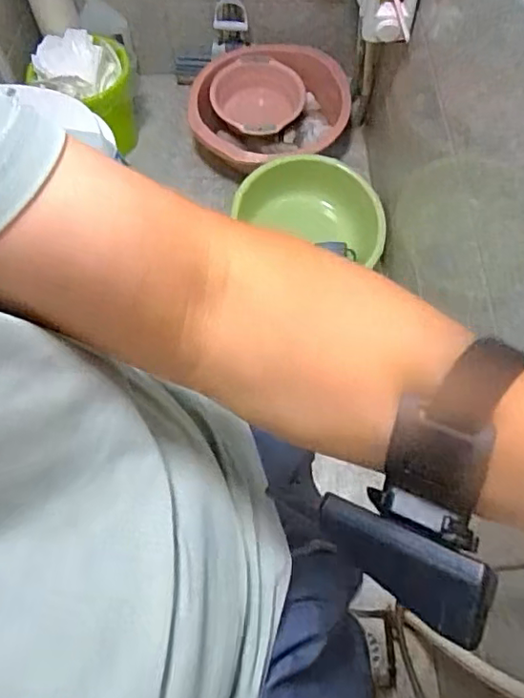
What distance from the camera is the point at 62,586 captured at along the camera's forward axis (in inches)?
9.47

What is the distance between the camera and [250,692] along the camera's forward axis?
1.205 ft

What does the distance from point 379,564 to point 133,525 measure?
106 mm

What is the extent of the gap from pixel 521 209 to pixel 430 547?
0.528 m

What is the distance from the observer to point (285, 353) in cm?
23.7

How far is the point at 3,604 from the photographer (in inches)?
8.71

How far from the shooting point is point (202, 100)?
1430 millimetres

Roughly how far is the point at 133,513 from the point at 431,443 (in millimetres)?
135

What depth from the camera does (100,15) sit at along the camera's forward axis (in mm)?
1420

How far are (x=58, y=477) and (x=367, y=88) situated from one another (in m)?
1.453

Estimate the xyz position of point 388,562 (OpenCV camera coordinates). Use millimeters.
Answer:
(50, 78, 251)

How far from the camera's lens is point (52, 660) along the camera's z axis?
236 mm

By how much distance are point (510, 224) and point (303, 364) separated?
1.788ft

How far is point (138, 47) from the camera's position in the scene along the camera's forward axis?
1606 mm

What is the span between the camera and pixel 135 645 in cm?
26.9

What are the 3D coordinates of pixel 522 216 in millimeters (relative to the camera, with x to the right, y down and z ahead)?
(304, -160, 647)

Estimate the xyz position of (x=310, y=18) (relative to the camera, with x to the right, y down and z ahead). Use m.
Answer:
(0.149, -1.011, 1.547)
